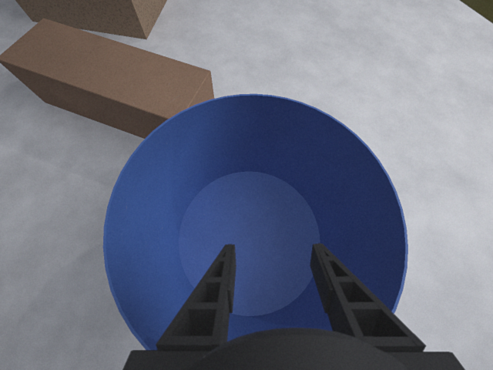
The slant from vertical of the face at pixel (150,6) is 0 deg.
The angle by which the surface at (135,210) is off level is 84 deg.
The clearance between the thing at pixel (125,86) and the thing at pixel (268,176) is 36 mm.
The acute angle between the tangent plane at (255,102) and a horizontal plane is 88 deg.
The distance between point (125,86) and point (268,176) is 204 mm.
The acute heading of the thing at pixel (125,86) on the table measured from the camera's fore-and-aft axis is 74 deg.
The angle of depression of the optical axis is 68 deg.
